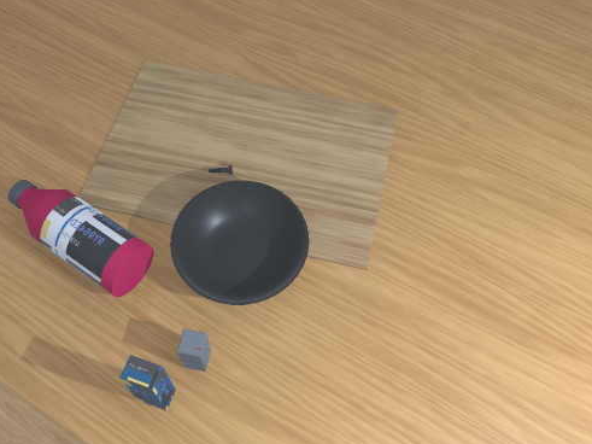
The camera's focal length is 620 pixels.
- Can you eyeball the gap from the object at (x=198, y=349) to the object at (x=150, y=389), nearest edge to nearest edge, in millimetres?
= 22
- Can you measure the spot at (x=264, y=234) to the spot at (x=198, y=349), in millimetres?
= 160
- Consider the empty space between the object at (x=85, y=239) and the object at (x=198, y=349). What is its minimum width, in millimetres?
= 87
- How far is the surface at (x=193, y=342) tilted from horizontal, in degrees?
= 0
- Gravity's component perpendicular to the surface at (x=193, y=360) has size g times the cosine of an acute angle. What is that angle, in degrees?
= 89
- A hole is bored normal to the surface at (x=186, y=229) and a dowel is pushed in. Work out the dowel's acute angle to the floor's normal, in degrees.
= 59
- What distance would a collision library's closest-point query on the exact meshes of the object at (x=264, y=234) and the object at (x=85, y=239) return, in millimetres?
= 22
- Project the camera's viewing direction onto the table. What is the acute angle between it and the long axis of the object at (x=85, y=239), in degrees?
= 60
